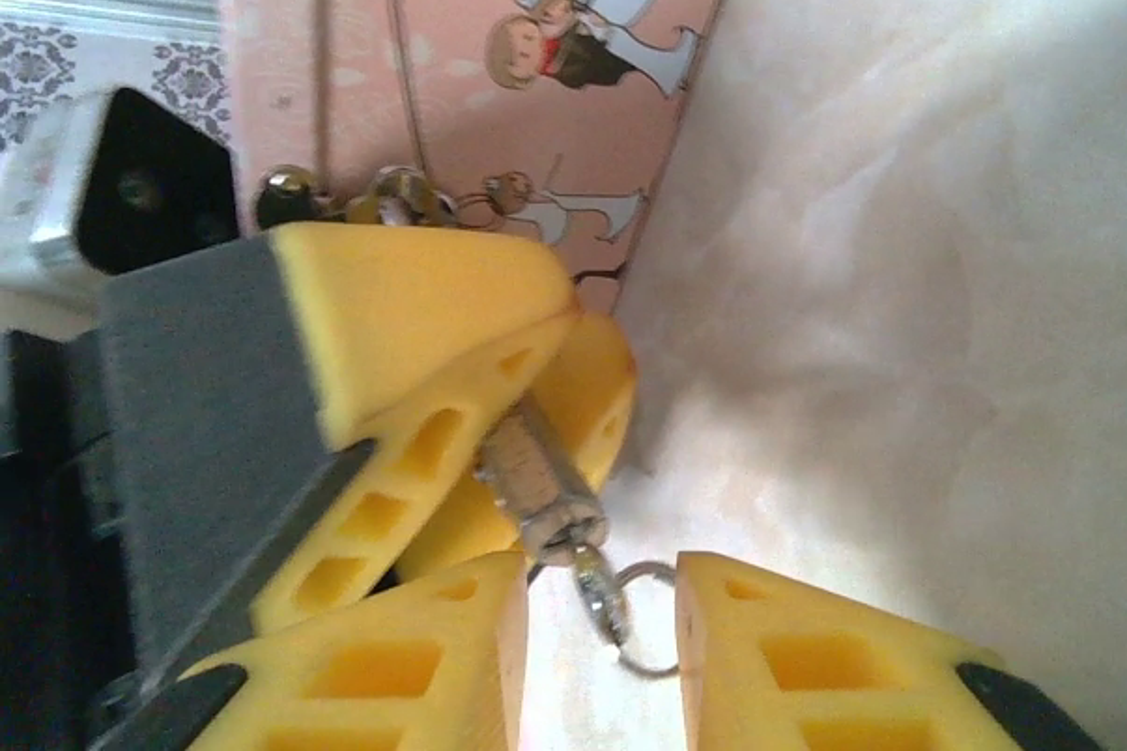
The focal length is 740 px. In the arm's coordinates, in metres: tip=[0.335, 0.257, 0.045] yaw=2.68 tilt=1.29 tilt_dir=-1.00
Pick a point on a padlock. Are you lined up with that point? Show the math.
Padlock: pixel (539, 488)
Spot straight below the gripper: (839, 561)
Offset right in the picture ≈ -0.012 m
Offset up in the picture ≈ 0.011 m
Picture right, in the arm's axes = (cos(yaw), sin(yaw)) = (cos(2.68), sin(2.68)) = (-0.895, 0.445)
Picture up, in the arm's axes = (-sin(yaw), cos(yaw)) = (-0.445, -0.895)
Move = offset right × picture right + offset up × picture up = -0.012 × (-0.895, 0.445) + 0.011 × (-0.445, -0.895) = (0.006, -0.015) m
Target = tip + move = (0.335, 0.257) + (0.006, -0.015) = (0.341, 0.242) m
Length of the move = √(0.006² + (-0.015)²) = 0.016 m
Lined up (within 0.02 m)? 0.016 < 0.02, so yes
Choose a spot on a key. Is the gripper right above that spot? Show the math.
Key: pixel (593, 587)
Spot straight below the gripper: (839, 561)
Offset right in the picture ≈ -0.010 m
Offset up in the picture ≈ -0.004 m
Picture right, in the arm's axes = (cos(yaw), sin(yaw)) = (cos(2.68), sin(2.68)) = (-0.895, 0.445)
Picture up, in the arm's axes = (-sin(yaw), cos(yaw)) = (-0.445, -0.895)
Move = offset right × picture right + offset up × picture up = -0.010 × (-0.895, 0.445) + (-0.004) × (-0.445, -0.895) = (0.011, -0.001) m
Target = tip + move = (0.335, 0.257) + (0.011, -0.001) = (0.346, 0.256) m
Length of the move = √(0.011² + (-0.001)²) = 0.011 m
Lined up (within 0.02 m)? 0.011 < 0.02, so yes
